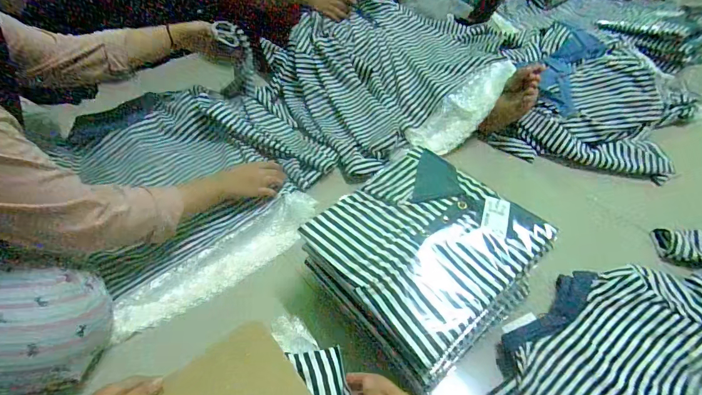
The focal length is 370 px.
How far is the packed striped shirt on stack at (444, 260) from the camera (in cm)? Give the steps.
Edges: (351, 193), (487, 328)
Real span ~ 27.8 cm
Span in pixels = sqrt((487 - 351)**2 + (328 - 193)**2) = 192 px
Depth = focal length * real span / span in pixels = 370 * 27.8 / 192 = 53.6 cm
